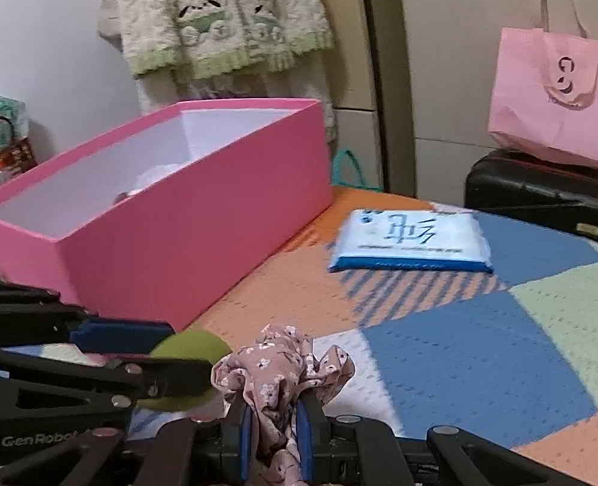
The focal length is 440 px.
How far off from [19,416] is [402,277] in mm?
282

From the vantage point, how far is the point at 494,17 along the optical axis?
2.749 feet

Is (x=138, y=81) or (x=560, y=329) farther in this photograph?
(x=138, y=81)

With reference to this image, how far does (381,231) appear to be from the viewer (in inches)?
14.38

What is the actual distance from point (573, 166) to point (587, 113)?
0.129 m

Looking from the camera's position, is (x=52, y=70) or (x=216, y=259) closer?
(x=216, y=259)

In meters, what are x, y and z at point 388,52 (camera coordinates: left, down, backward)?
(-0.265, -0.561, -1.204)

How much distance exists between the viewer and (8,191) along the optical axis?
13.83 inches

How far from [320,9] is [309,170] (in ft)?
2.920

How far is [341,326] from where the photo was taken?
11.59 inches

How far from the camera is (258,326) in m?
0.304

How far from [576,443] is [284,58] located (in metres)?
1.130

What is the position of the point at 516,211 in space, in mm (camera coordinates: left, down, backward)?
(-430, -73, -811)

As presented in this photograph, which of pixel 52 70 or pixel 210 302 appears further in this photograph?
pixel 52 70

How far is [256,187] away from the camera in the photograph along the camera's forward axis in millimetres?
349

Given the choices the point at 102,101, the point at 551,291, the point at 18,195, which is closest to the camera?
the point at 551,291

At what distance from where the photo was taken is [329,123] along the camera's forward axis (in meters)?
1.346

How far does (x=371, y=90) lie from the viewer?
4.116ft

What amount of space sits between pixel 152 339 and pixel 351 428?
148mm

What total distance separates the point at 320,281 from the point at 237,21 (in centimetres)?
88.1

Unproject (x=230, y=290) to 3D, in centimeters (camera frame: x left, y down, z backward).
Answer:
(5.3, 3.7, -34.5)

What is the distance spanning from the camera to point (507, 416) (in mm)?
209

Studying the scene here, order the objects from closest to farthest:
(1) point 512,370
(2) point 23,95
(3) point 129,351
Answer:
(3) point 129,351 → (1) point 512,370 → (2) point 23,95
